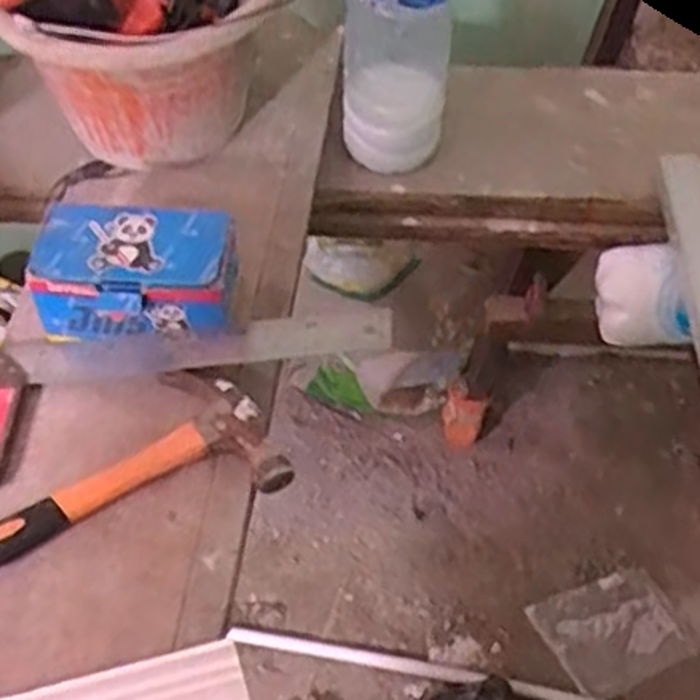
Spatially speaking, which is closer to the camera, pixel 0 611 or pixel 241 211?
pixel 0 611

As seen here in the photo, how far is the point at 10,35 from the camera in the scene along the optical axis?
2.203 feet

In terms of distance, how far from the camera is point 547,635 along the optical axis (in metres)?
1.417

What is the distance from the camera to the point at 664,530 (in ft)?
5.019

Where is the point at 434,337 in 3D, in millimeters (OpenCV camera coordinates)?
(135, -21, 1568)

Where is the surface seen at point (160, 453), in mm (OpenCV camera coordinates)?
(-125, 68, 630)

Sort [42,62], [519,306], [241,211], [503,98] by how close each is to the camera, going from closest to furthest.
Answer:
[42,62]
[241,211]
[503,98]
[519,306]

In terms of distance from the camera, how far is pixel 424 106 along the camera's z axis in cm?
83.7

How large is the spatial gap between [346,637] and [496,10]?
0.883 m

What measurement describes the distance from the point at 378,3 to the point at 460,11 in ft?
1.809

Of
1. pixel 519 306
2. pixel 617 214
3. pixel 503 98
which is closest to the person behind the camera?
pixel 617 214

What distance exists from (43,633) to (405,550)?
0.988m

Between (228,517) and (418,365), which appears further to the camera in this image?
(418,365)

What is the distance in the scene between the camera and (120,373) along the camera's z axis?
0.678 meters

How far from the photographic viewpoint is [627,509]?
1563 millimetres

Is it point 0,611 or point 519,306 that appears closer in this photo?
point 0,611

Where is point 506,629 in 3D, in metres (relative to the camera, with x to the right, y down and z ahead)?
(0.225, 0.404, 1.424)

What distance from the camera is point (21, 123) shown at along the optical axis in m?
0.971

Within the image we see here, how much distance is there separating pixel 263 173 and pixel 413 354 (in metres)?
0.818

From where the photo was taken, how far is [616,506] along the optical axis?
156.6 cm

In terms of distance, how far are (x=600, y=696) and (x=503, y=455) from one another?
0.410m

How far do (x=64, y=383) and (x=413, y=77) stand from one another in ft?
1.267

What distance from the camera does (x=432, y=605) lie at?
56.86 inches
